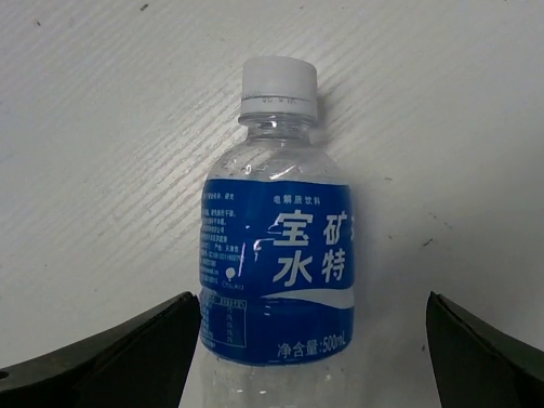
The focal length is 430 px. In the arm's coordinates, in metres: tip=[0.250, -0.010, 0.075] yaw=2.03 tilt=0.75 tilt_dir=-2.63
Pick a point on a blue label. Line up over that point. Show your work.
Blue label: at (276, 239)
Spot straight below the gripper: (313, 301)
Offset right in the picture ≈ -0.012 m
Offset up in the picture ≈ 0.023 m
Picture right, in the arm's axes = (cos(yaw), sin(yaw)) = (cos(2.03), sin(2.03)) = (-0.443, 0.896)
Picture up, in the arm's axes = (-sin(yaw), cos(yaw)) = (-0.896, -0.443)
Move = offset right × picture right + offset up × picture up = -0.012 × (-0.443, 0.896) + 0.023 × (-0.896, -0.443) = (-0.015, -0.021) m
Target = tip + move = (0.250, -0.010) + (-0.015, -0.021) = (0.235, -0.031) m
Length of the move = √((-0.015)² + (-0.021)²) = 0.026 m
Lined up already (within 0.02 m)? 0.026 ≥ 0.02, so no
